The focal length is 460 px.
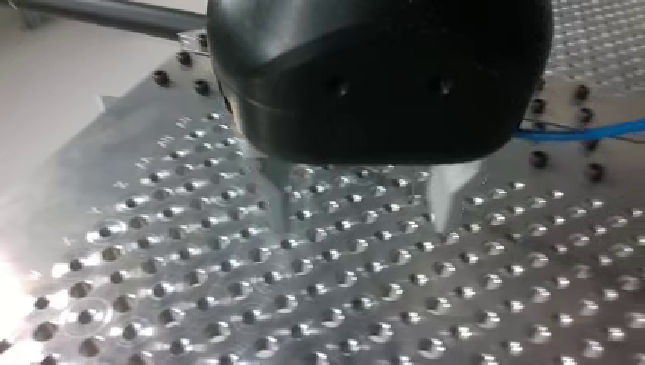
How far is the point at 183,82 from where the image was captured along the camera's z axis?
0.31 meters

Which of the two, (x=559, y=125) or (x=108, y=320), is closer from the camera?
(x=108, y=320)

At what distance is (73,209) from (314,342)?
136mm

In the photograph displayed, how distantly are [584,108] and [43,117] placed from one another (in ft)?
4.94

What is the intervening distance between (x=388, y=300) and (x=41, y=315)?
13.9 cm

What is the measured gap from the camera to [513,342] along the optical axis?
0.606 feet

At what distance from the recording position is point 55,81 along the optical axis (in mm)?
1538

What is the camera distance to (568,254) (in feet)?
0.72

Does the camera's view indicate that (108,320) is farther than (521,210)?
No

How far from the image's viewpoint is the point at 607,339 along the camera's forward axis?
188mm

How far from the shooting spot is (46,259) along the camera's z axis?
202 mm

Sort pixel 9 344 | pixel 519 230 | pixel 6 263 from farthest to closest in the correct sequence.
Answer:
pixel 519 230 → pixel 6 263 → pixel 9 344

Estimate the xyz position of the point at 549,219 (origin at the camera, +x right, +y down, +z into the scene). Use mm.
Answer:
(113, 12, 236)

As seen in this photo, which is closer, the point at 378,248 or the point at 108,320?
the point at 108,320

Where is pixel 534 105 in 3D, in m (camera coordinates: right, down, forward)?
(0.138, -0.061, 0.310)

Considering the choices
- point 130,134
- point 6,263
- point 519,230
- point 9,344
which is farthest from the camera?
point 130,134

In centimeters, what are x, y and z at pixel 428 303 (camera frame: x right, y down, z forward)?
(4.2, 4.5, 19.5)

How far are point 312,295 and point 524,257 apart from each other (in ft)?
0.33

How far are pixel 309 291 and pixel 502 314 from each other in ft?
0.27

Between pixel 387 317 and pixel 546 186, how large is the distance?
12.8cm

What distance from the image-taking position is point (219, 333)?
181mm

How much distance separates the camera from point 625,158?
277 millimetres

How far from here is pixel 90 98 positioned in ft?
4.85
